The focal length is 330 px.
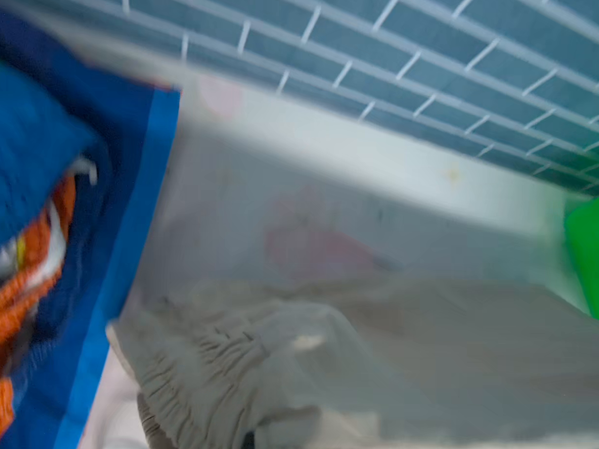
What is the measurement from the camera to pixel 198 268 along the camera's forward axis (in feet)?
0.979

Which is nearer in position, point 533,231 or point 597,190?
point 533,231

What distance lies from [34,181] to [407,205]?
391mm

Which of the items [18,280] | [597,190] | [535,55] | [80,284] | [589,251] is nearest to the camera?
[18,280]

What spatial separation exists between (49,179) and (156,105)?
0.103m

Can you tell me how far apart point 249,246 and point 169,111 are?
13.6cm

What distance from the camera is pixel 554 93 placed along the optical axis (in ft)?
1.537

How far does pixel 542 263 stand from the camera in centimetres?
52.6

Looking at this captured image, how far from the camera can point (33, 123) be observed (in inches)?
7.42

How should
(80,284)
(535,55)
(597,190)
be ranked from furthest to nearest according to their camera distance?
(597,190) → (535,55) → (80,284)

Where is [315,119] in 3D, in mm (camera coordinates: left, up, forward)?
(-17, 119, 418)

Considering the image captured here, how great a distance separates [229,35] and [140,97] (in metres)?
0.148

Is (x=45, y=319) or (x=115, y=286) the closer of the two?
(x=45, y=319)

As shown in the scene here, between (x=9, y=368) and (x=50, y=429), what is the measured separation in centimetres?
5.6

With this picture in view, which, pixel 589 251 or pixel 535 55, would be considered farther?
pixel 589 251

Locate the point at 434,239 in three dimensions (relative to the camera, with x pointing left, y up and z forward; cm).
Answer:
(-17.2, -2.1, 44.3)

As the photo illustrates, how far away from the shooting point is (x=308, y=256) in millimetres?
353

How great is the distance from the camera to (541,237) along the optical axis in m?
0.541

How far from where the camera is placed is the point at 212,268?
304 millimetres

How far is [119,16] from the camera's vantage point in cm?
33.7

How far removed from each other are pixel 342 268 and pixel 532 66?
0.320 metres

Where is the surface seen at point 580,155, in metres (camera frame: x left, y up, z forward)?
(-0.436, 0.098, 0.571)

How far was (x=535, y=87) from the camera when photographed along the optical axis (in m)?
0.458
